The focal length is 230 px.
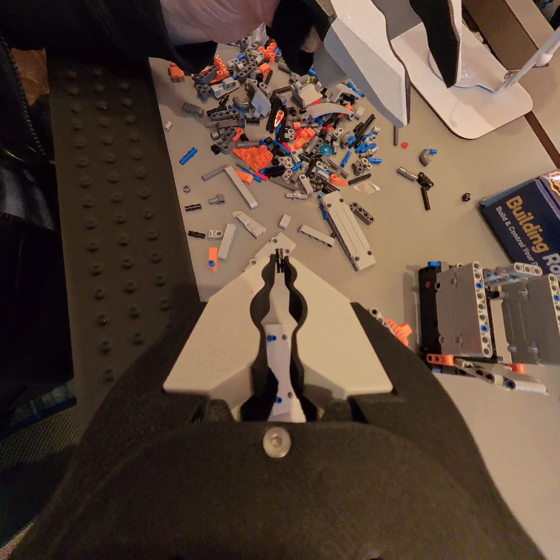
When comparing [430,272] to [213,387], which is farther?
[430,272]

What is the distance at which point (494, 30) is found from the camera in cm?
39.1

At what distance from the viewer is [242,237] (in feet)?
0.79

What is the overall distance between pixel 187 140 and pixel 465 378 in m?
0.38

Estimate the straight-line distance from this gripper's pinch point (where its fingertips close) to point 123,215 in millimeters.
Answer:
159

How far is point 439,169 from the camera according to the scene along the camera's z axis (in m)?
0.30

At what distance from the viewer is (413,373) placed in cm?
6.8

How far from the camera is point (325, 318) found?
0.285ft

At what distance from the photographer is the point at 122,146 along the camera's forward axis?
9.00 inches

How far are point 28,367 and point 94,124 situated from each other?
9.26 inches

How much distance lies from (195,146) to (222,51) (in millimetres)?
152

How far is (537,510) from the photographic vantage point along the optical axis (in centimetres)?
20.9

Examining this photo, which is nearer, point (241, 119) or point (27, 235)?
point (27, 235)

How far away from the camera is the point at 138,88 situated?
0.820 feet

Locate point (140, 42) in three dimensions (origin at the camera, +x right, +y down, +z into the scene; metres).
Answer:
(-0.128, -0.218, 0.216)

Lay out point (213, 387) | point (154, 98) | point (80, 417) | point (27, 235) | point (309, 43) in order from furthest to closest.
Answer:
1. point (154, 98)
2. point (27, 235)
3. point (80, 417)
4. point (309, 43)
5. point (213, 387)

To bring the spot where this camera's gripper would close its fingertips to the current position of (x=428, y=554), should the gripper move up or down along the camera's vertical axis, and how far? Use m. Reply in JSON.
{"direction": "down", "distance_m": 0.058}

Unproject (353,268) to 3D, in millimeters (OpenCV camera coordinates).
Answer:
(78, -12, 249)

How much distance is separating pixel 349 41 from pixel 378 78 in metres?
0.02

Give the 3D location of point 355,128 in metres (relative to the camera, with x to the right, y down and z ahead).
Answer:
(0.095, -0.189, 0.293)

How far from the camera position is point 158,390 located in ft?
0.21

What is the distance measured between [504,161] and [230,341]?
0.44 m

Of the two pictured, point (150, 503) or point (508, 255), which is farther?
point (508, 255)

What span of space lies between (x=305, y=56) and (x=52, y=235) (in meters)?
0.27

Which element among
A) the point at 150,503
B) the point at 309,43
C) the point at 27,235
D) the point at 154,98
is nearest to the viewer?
the point at 150,503

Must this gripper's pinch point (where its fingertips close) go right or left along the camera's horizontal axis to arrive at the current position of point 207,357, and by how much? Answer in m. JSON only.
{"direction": "left", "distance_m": 0.023}

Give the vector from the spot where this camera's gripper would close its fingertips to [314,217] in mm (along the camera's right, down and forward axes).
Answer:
(38, -54, 106)
